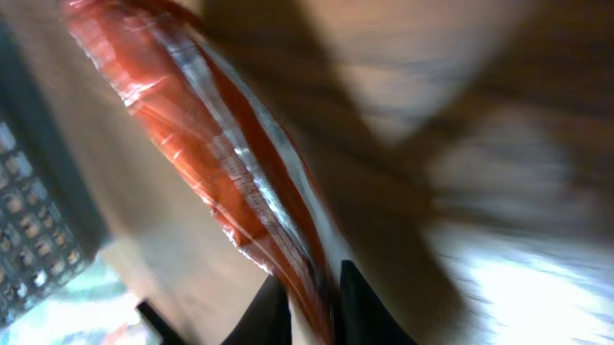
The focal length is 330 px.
closer one (the spot at pixel (x=146, y=290), the spot at pixel (x=429, y=184)) = spot at pixel (x=429, y=184)
closer one (the spot at pixel (x=516, y=101), the spot at pixel (x=54, y=16)) = spot at pixel (x=516, y=101)
closer one (the spot at pixel (x=421, y=185), the spot at pixel (x=52, y=18)) = spot at pixel (x=421, y=185)
point-to-point distance the spot at pixel (x=52, y=18)–the spot at pixel (x=54, y=16) (m) = 0.007
the spot at pixel (x=512, y=216) depth from viewpoint (m) = 0.075
